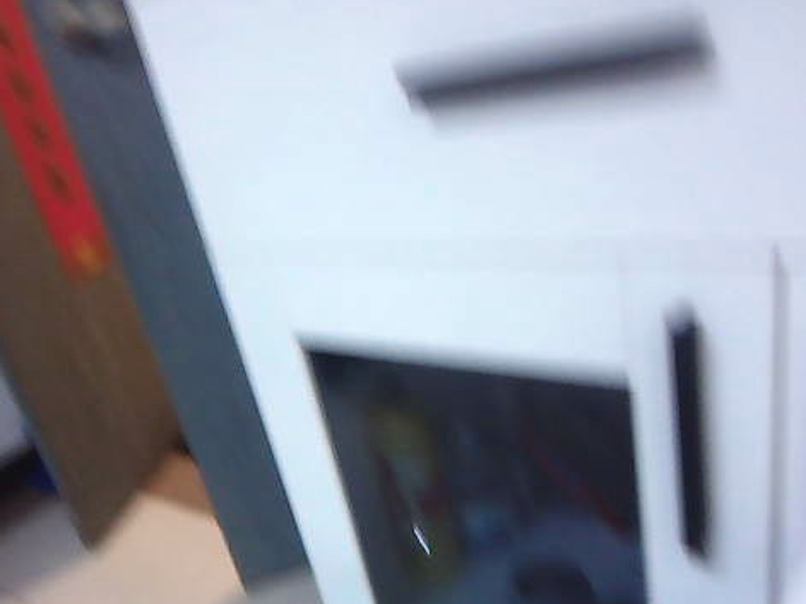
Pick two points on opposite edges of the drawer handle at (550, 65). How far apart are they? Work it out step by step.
Physical size ≈ 15.2 cm
Edge pixels: (405, 88), (707, 41)
Size in the image = √((707 − 405)² + (88 − 41)²) = 306 px
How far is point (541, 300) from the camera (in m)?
0.431
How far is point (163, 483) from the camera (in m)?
2.178
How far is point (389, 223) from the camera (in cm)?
47.6
